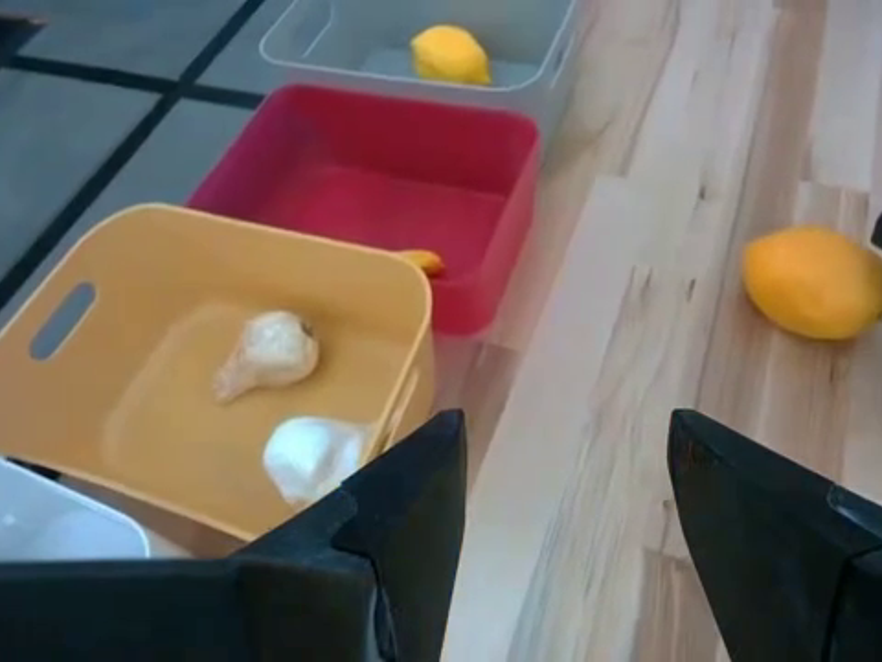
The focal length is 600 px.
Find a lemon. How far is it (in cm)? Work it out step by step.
Position in the image: (449, 52)
Edges: (412, 55), (487, 55)
Size in the image = 487 − 412 = 75 px
Actual size ≈ 5.5 cm
Depth = focal length × actual size / size in the image = 600 × 5.5 / 75 = 44.0 cm
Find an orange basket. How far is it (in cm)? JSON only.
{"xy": [195, 368], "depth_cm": 35.8}
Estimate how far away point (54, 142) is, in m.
1.795
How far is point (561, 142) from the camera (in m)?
0.432
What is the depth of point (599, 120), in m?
0.439
